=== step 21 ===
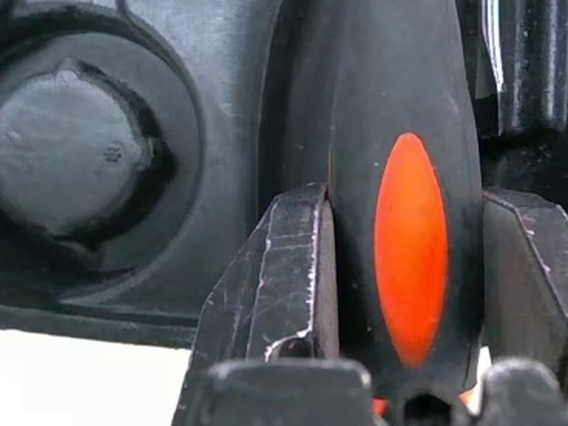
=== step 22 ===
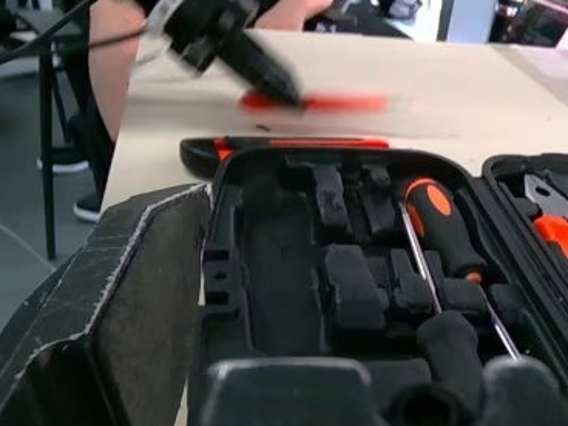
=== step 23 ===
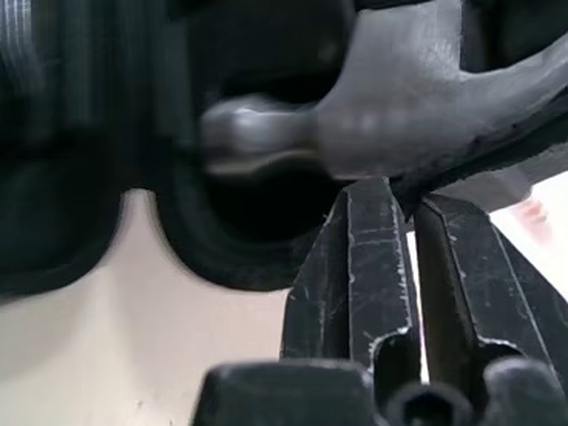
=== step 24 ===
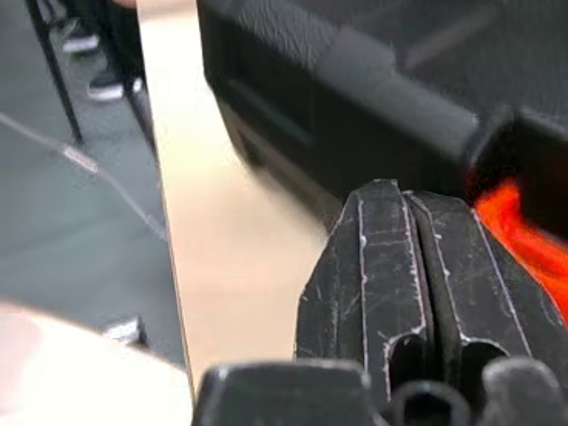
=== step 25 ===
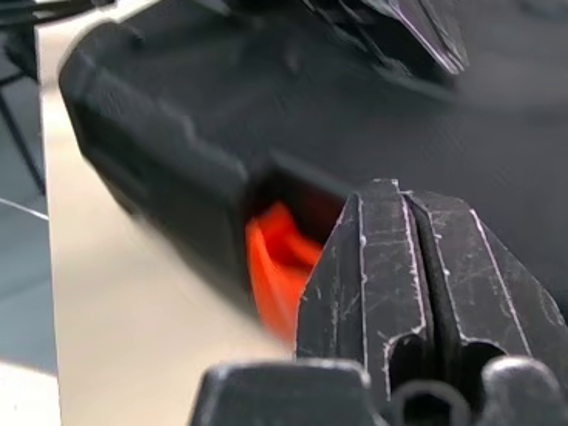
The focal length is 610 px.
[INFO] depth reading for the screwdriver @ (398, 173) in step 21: 82 mm.
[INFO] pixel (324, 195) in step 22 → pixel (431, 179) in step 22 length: 70 mm.
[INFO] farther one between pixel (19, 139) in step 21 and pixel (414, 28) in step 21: Pixel (19, 139) in step 21.
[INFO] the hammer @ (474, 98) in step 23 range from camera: 104 mm.
